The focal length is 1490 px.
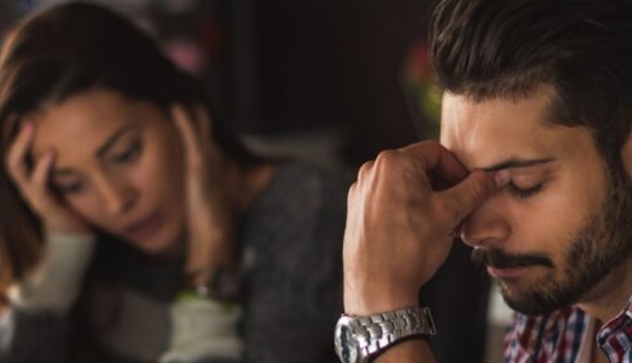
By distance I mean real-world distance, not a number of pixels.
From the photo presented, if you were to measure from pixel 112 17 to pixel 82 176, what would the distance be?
219 mm

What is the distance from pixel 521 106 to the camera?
1.16 metres

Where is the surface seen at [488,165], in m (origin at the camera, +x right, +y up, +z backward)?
(0.14, 0.01, -1.18)

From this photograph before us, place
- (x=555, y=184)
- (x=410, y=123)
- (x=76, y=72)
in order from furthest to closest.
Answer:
1. (x=410, y=123)
2. (x=76, y=72)
3. (x=555, y=184)

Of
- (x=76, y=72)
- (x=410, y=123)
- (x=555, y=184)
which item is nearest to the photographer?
(x=555, y=184)

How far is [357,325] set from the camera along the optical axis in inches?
46.4

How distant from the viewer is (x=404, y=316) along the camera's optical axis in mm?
1166

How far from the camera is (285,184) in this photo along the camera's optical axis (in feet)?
6.00

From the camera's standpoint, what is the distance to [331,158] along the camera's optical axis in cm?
337

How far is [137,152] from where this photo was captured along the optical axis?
1.83 metres

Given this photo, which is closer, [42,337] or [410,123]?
[42,337]

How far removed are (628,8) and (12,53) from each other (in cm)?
91

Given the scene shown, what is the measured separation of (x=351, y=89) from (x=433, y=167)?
231 centimetres

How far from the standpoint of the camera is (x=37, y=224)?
6.41 ft

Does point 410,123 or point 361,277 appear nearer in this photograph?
point 361,277

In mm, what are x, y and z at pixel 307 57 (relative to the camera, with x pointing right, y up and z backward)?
(-22, 300, -3617)

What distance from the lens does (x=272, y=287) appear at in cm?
173

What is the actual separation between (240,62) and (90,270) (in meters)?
1.82

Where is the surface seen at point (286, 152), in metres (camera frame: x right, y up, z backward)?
(-0.06, 0.06, -3.23)

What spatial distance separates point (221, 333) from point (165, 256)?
0.78 ft

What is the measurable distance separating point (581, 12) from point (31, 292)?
36.7 inches

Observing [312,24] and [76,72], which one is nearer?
[76,72]

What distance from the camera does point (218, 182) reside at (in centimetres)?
183
